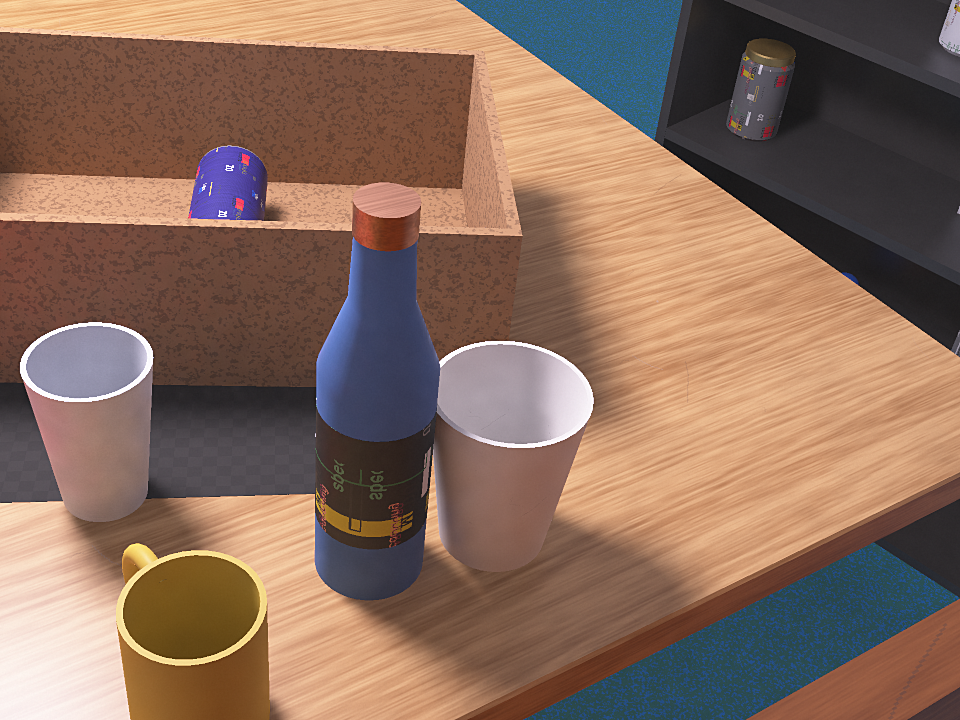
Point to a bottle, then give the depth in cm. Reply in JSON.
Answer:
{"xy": [376, 408], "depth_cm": 56.8}

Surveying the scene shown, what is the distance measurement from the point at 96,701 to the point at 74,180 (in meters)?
0.492

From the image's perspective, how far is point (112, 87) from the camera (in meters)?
0.914

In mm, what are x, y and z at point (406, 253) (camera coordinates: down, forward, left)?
(-47, 538, 33)

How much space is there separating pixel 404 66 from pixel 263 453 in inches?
13.60

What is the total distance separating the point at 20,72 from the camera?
90.0cm

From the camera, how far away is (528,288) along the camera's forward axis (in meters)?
0.897

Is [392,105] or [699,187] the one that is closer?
[392,105]

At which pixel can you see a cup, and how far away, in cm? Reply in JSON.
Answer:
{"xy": [500, 478], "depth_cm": 61.9}

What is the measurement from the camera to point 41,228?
2.284 feet

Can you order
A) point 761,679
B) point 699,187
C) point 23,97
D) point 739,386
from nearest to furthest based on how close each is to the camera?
point 739,386, point 23,97, point 699,187, point 761,679

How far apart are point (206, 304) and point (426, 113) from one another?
0.292m

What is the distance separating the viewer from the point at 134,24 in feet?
3.909

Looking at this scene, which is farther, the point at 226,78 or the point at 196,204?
the point at 226,78

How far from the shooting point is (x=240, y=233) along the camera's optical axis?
71.0 cm

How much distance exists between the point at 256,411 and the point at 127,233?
0.449 feet

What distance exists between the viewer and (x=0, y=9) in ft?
3.905

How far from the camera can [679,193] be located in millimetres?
1028

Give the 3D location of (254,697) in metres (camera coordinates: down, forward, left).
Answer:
(0.154, 0.553, 0.103)
